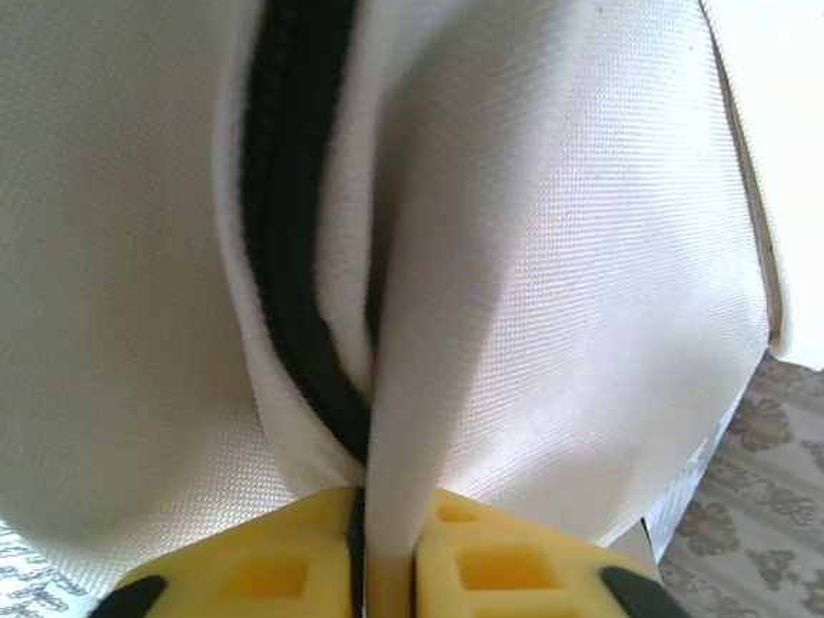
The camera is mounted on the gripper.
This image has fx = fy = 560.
the dark zipper at x=292, y=178 approach depth from the jaw tips: 0.6 inches
side offset from the gripper to the dark zipper at x=292, y=178: left by 0.5 inches
the dark zipper at x=292, y=178 up/down offset (gripper frame): up by 2.1 inches
